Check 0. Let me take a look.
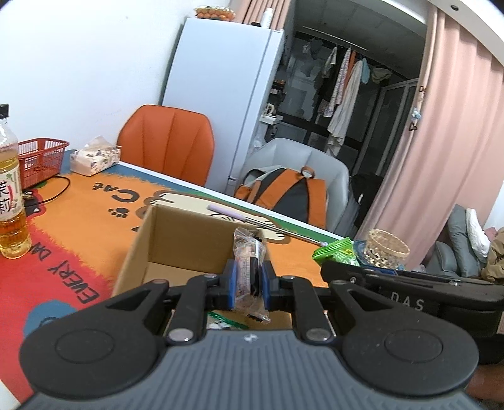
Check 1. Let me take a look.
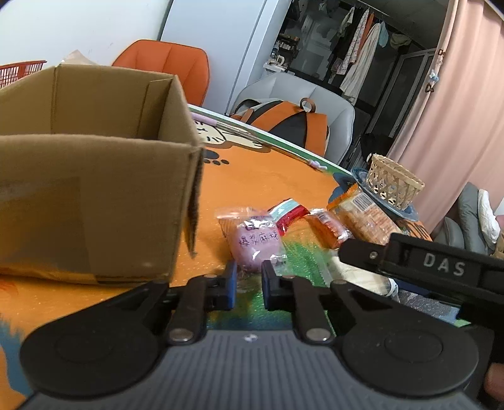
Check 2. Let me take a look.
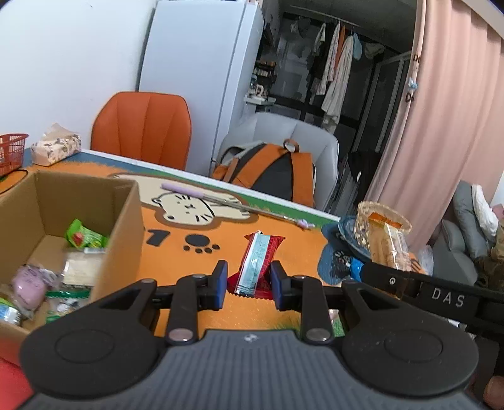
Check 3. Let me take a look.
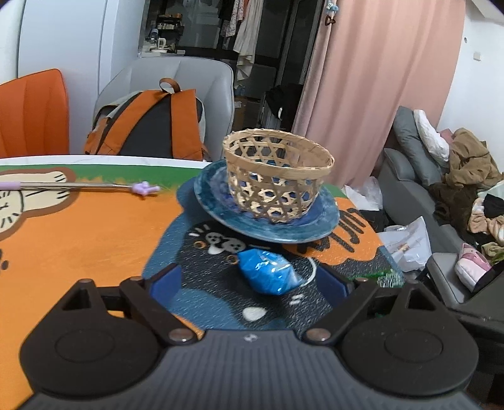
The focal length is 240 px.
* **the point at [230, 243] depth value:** 22 cm.
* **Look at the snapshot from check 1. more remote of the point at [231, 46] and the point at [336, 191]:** The point at [231, 46].
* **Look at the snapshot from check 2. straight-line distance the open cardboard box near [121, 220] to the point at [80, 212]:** 12 cm.
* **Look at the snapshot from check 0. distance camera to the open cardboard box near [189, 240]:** 32 cm.
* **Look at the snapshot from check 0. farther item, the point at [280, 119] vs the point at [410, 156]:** The point at [280, 119].
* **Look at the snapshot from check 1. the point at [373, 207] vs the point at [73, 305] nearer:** The point at [73, 305].
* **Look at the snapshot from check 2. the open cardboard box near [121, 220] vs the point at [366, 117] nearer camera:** The open cardboard box near [121, 220].
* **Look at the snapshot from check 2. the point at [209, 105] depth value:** 102 cm.
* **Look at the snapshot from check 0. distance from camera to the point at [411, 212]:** 154 cm.
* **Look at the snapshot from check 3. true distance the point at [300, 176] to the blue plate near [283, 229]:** 5 cm.
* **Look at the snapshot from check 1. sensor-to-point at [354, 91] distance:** 206 cm.
